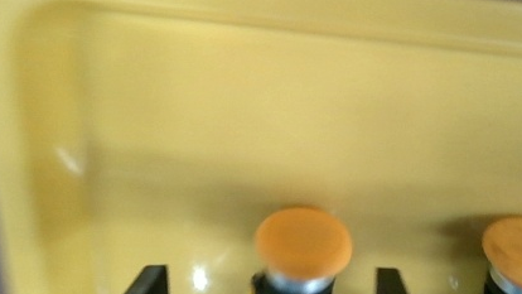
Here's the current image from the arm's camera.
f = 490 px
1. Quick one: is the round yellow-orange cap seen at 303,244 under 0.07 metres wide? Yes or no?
Yes
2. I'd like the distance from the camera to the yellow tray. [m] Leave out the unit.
0.199
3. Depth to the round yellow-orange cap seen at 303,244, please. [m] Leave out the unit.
0.197
